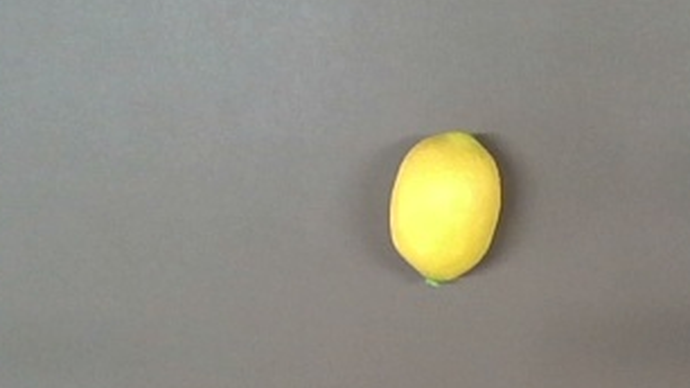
Could you tell me whether the lemon would fit into a gap 1.4 inches wide? -> no
